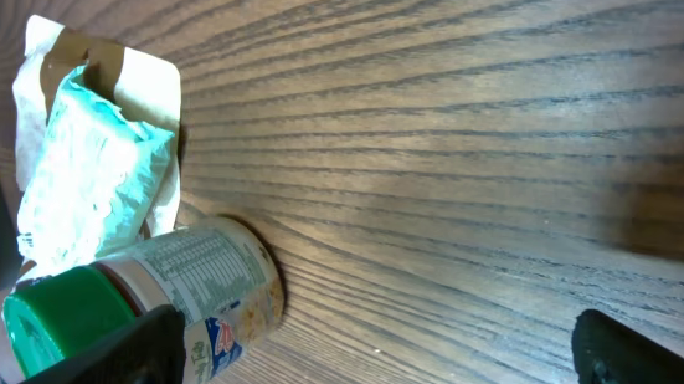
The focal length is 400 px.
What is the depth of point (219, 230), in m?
0.184
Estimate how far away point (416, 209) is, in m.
0.141
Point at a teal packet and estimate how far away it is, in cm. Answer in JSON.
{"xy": [104, 152], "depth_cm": 18.9}
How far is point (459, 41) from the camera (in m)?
0.118
